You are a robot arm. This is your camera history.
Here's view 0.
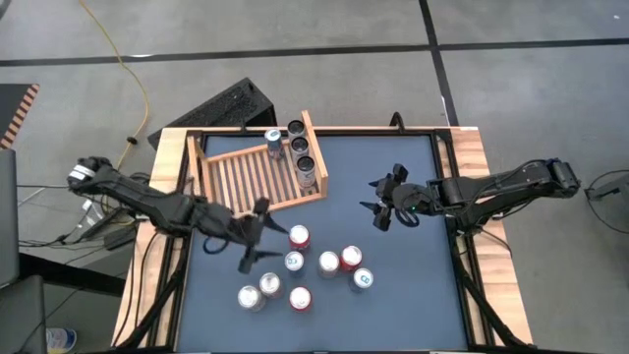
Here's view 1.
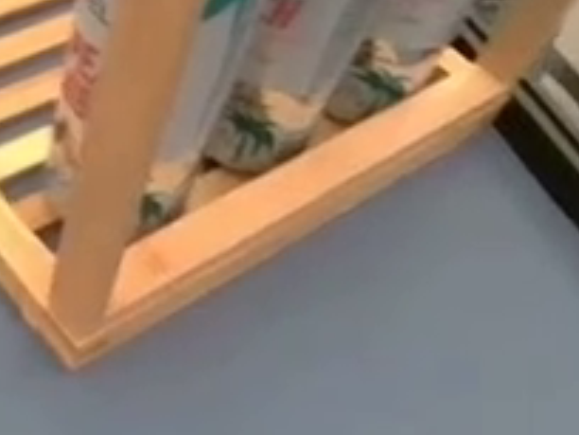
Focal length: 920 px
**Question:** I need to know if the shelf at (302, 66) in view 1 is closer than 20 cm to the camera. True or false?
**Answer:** False

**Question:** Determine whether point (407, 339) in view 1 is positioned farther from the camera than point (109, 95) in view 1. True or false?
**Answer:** True

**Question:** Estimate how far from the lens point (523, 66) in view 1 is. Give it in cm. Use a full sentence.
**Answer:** From the lens, point (523, 66) in view 1 is about 44.8 cm away.

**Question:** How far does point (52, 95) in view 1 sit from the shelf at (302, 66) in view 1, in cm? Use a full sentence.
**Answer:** The distance of the shelf at (302, 66) in view 1 from point (52, 95) in view 1 is about 10.8 cm.

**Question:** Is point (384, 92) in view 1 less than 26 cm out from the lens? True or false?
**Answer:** False

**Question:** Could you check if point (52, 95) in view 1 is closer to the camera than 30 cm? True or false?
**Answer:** False

